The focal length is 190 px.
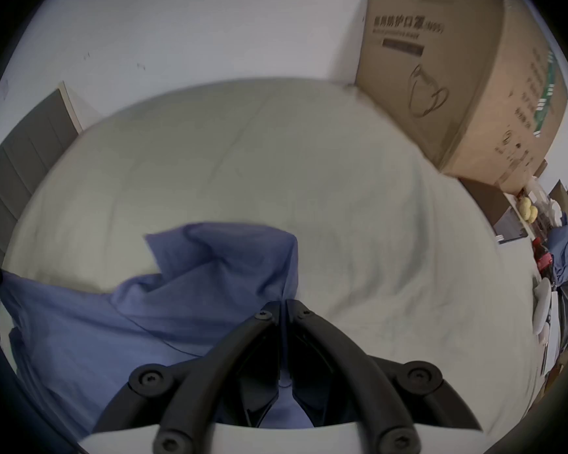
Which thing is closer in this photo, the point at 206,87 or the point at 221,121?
the point at 221,121

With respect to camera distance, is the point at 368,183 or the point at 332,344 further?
the point at 368,183

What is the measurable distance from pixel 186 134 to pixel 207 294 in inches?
12.08

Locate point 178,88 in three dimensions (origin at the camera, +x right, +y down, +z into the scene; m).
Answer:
(-0.459, -0.593, 0.569)

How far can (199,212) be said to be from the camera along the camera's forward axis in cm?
19.8

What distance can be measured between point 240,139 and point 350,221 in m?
0.22

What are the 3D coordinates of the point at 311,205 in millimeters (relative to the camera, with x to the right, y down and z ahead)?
(31, -25, 208)

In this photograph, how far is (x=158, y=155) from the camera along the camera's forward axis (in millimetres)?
263

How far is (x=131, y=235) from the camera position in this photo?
17.8 cm

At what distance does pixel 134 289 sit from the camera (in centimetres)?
13.6

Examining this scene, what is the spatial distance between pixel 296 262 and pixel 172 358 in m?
0.14

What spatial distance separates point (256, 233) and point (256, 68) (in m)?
0.75

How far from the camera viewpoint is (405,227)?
0.20 metres

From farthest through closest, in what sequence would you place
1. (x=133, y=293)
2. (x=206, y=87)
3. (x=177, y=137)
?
1. (x=206, y=87)
2. (x=177, y=137)
3. (x=133, y=293)

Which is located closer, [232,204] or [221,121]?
[232,204]

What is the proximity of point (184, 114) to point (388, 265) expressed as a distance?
0.51m

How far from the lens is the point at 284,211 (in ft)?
0.66

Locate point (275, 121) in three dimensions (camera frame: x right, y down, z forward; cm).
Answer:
(-1.8, -20.0, 31.7)

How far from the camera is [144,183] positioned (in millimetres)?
225

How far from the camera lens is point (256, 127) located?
0.30 m

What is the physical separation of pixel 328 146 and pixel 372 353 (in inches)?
11.16

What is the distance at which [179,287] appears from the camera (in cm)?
14.2

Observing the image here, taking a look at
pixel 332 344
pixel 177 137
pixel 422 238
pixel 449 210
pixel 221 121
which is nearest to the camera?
pixel 332 344
